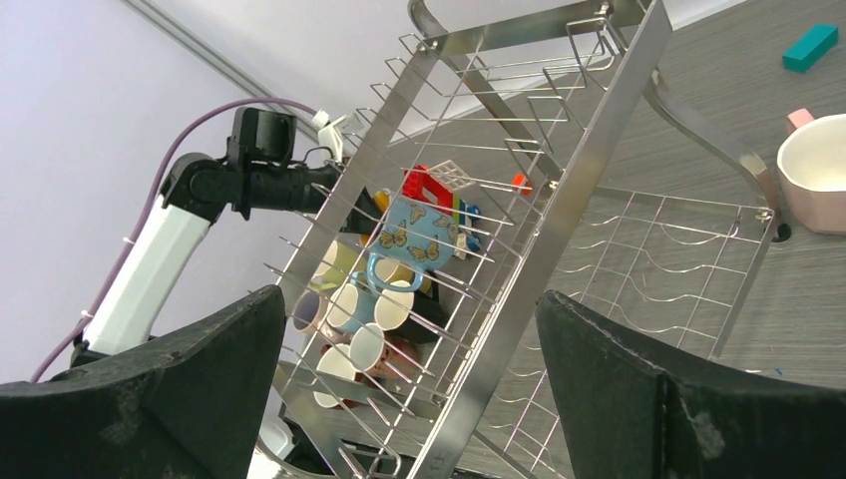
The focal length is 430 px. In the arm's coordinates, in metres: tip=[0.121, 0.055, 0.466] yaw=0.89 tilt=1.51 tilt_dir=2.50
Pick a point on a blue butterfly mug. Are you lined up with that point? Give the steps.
Blue butterfly mug: pixel (418, 235)
Where the gripper would land if it went straight down: (702, 462)
Offset right in the image ≈ -0.198 m
Offset up in the image ≈ 0.267 m
Image right, in the arm's axes = (cos(yaw), sin(yaw)) = (cos(0.89), sin(0.89)) = (0.629, 0.777)
Image up, in the arm's axes = (-sin(yaw), cos(yaw)) = (-0.777, 0.629)
Move = offset right × image right + offset up × image up = -0.198 × (0.629, 0.777) + 0.267 × (-0.777, 0.629) = (-0.332, 0.014) m
Goal = tip + move = (0.121, 0.055) + (-0.332, 0.014) = (-0.211, 0.069) m
Distance to move = √((-0.332)² + 0.014²) = 0.332 m
Lined up (within 0.02 m)? 0.332 ≥ 0.02, so no
